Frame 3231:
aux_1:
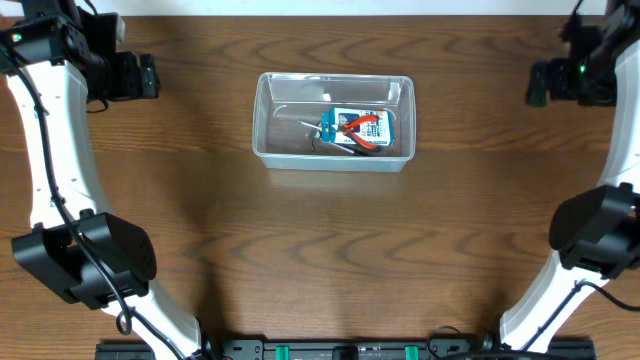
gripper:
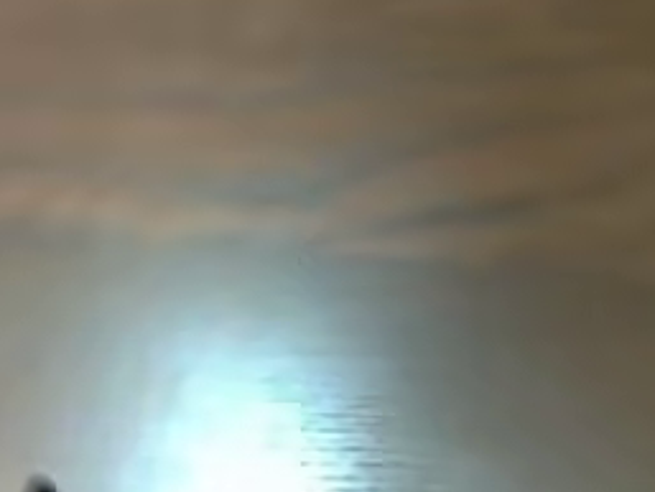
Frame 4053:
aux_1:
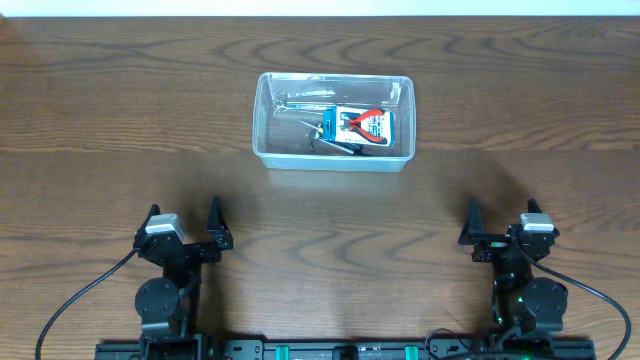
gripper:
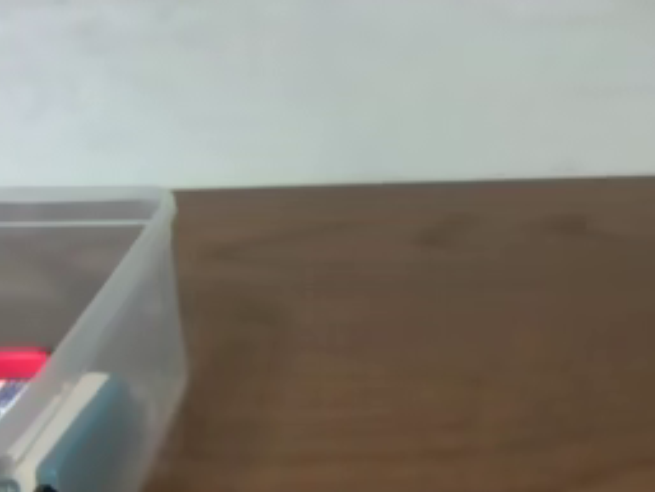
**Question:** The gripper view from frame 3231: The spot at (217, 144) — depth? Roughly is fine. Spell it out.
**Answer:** Two hundred ninety-one millimetres

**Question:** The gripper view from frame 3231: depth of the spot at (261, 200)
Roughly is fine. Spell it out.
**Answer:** Two hundred ninety-two millimetres

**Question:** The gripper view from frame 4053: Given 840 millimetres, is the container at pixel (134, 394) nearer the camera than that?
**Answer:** Yep

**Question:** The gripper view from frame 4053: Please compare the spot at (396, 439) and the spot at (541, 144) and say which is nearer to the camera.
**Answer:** The spot at (396, 439)

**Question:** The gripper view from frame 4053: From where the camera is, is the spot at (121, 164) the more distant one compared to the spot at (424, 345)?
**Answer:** Yep

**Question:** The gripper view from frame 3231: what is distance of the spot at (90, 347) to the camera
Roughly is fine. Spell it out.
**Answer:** Three hundred sixteen millimetres

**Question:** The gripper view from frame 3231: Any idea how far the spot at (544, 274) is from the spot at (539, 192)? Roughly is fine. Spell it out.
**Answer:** Twenty-eight millimetres

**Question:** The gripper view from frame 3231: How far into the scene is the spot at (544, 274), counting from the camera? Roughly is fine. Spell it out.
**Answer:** Two hundred seventy-six millimetres

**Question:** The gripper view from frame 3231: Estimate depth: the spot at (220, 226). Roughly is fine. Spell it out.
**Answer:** Two hundred ninety-six millimetres

